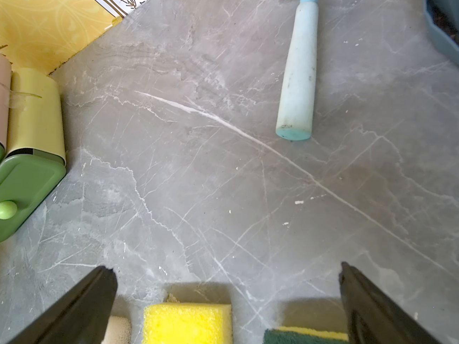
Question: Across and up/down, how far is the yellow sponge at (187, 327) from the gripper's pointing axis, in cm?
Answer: The gripper should go 2.4 cm left and 9.9 cm down.

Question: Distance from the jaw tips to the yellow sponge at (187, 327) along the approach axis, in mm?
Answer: 35 mm forward.

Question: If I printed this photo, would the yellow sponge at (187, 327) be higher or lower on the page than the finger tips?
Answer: In the photo, the yellow sponge at (187, 327) appears lower than the finger tips.

